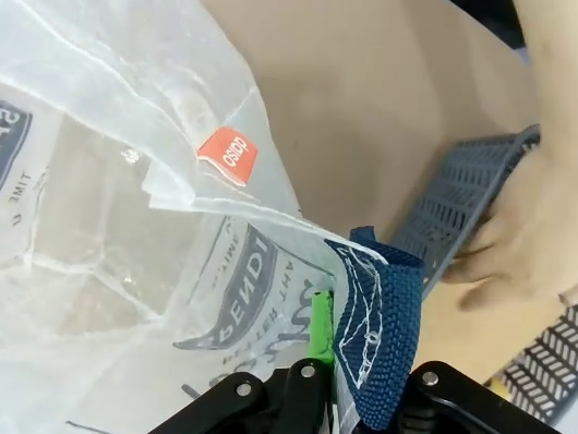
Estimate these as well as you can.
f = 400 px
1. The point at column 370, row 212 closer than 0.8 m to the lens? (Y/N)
Y
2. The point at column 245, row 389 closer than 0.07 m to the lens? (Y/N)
N
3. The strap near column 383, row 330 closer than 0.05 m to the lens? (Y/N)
N
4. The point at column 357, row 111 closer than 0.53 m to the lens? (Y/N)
Y
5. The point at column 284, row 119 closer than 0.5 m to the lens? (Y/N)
Y
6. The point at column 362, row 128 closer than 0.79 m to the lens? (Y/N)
Y
